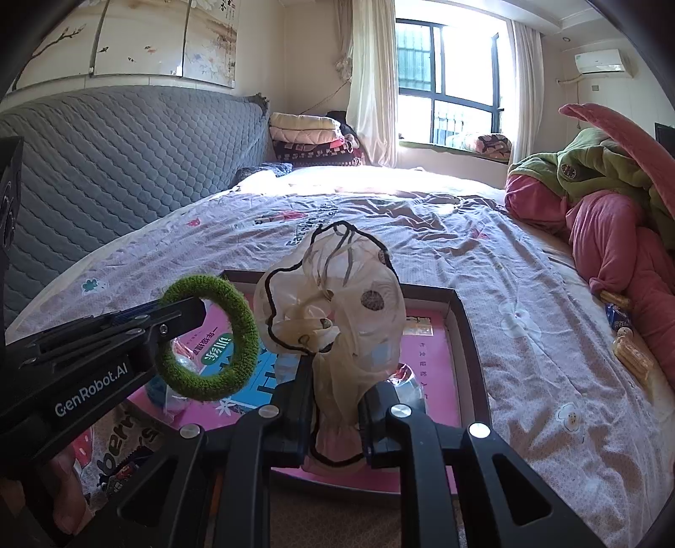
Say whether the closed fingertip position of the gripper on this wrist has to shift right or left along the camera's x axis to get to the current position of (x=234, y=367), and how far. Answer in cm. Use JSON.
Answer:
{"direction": "left", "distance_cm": 6.2}

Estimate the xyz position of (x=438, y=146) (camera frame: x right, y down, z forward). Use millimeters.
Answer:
(1110, -1593, 2278)

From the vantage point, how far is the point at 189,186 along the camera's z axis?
2.886 feet

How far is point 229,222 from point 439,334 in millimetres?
514

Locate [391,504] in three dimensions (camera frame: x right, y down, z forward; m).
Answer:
(0.032, 0.120, 0.109)

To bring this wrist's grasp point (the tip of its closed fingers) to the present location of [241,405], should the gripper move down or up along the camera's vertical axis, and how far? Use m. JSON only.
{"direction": "down", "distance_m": 0.051}

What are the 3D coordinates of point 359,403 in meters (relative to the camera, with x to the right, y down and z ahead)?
(0.008, 0.038, 0.084)

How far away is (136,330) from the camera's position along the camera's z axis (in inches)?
3.12

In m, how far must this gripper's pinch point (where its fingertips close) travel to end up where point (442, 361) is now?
0.134

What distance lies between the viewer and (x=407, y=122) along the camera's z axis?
263.8 centimetres

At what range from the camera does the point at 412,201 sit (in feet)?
2.201

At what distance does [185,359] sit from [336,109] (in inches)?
108.07

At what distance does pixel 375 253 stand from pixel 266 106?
1937mm

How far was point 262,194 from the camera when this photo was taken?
0.774 m

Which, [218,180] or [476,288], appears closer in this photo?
[476,288]

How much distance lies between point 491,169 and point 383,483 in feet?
10.013

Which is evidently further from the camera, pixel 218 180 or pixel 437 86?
pixel 437 86

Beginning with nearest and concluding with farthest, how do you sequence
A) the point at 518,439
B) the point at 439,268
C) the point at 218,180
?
the point at 518,439, the point at 439,268, the point at 218,180

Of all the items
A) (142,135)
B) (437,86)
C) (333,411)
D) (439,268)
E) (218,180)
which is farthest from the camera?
(437,86)

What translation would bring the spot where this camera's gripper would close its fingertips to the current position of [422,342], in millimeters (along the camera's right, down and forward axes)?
(85, 11, 113)

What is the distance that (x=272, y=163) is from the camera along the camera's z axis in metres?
1.428

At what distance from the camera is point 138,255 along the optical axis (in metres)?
0.436

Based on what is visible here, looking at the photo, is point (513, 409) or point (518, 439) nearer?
point (518, 439)

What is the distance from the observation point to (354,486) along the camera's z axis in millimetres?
128

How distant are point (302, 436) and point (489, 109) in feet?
12.684

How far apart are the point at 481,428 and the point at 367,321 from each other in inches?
2.14

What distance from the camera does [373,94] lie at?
1.922 m
